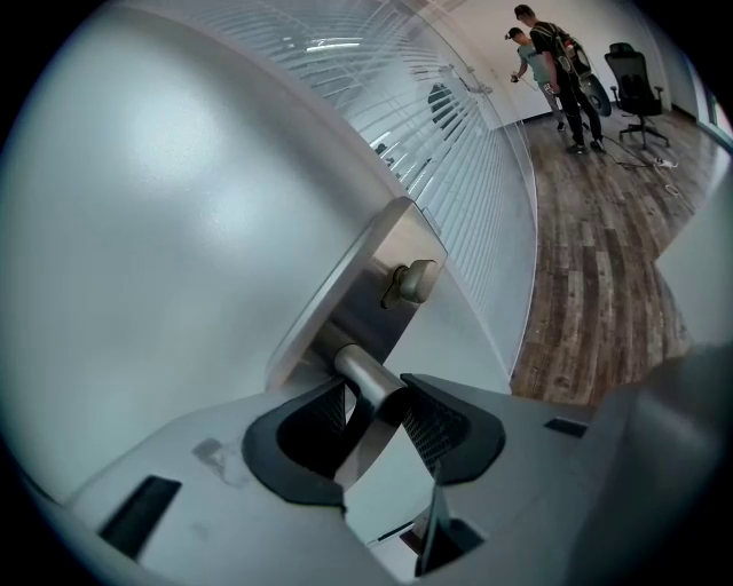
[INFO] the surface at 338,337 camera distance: 10.2 cm
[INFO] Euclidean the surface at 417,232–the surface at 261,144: 16.6 cm
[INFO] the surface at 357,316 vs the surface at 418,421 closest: The surface at 418,421
